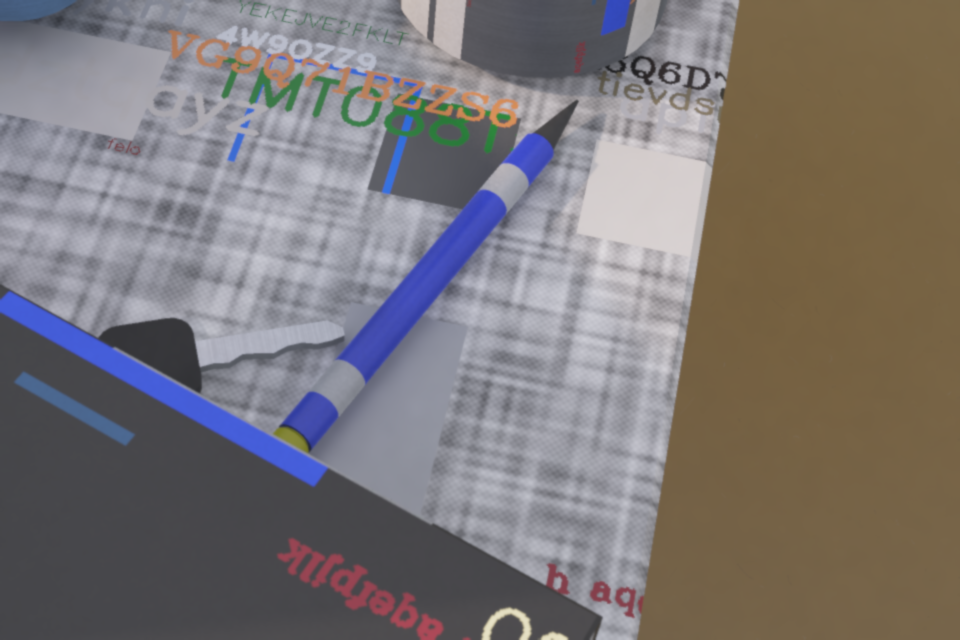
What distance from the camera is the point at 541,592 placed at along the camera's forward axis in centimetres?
25.3

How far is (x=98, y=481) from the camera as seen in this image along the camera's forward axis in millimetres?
258

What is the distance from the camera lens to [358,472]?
35.5cm

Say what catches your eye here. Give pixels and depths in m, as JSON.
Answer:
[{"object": "key", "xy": [197, 357], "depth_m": 0.365}]

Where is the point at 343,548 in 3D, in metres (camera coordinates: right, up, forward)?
(-0.021, -0.035, 0.254)

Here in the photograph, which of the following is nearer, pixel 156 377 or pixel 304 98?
pixel 156 377

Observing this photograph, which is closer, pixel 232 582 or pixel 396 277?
pixel 232 582

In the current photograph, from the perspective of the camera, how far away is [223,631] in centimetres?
24.5

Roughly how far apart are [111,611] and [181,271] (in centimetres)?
14.8

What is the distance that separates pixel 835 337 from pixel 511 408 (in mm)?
816

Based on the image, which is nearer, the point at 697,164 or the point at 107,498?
the point at 107,498

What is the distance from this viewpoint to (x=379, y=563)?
253mm

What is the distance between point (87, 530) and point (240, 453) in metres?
0.026

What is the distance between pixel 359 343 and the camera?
1.194 ft

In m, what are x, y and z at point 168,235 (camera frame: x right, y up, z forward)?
(-0.073, 0.020, 0.387)

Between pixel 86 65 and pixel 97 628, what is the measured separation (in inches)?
8.21

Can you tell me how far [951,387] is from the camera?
1131 millimetres

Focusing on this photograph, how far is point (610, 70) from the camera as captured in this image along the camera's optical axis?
1.409 ft
